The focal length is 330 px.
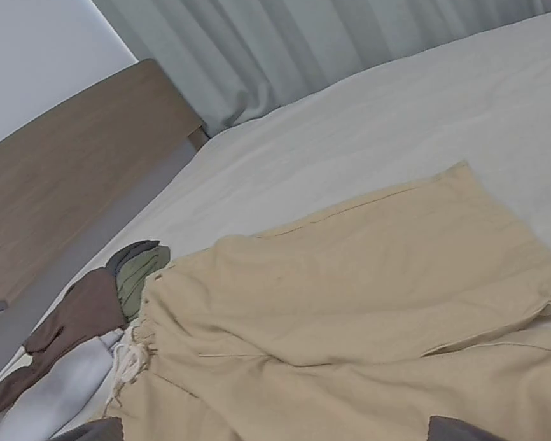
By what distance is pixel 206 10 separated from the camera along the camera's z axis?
1.16m

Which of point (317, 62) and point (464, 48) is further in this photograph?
point (317, 62)

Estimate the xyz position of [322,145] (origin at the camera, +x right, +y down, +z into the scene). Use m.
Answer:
(0.095, -0.152, 0.659)

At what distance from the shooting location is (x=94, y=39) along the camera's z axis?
1222mm

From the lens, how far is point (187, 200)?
86.4cm

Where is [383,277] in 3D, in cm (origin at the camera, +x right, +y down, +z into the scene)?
(9.2, 4.7, 26.7)

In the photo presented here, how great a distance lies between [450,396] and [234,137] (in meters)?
1.17

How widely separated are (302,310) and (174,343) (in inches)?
5.53

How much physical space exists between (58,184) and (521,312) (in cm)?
118.3

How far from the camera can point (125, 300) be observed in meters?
0.51

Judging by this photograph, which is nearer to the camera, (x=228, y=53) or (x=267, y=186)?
(x=267, y=186)

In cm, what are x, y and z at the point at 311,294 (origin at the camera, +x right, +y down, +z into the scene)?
(3.4, 6.9, 30.5)

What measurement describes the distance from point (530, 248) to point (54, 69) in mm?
1483

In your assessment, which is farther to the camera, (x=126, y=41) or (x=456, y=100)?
(x=126, y=41)

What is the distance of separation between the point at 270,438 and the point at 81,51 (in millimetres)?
1522

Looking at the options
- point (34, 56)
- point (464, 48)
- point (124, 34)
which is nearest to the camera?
point (464, 48)

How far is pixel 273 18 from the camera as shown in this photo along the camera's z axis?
1.11m

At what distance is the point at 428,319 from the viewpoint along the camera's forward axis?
0.19 meters

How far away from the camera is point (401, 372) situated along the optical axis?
0.555 feet

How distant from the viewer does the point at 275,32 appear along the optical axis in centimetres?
114.5

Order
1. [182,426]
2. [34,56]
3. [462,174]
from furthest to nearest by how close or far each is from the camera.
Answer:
[34,56] → [462,174] → [182,426]

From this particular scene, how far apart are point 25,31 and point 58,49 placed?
154 mm

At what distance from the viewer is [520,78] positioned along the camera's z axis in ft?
1.50
